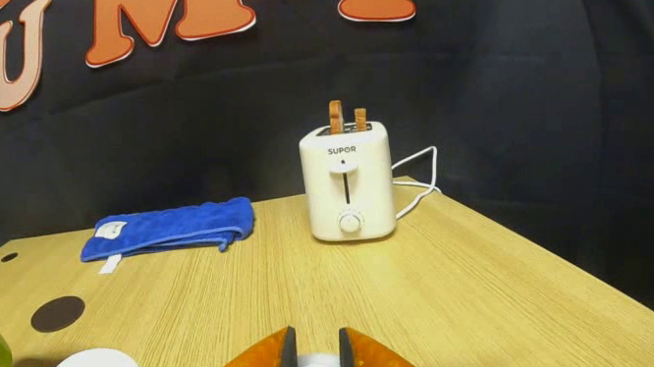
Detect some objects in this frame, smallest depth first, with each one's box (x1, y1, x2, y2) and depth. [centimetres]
1. white toaster: [300, 121, 396, 241]; 40.4 cm
2. blue towel: [81, 197, 254, 262]; 52.6 cm

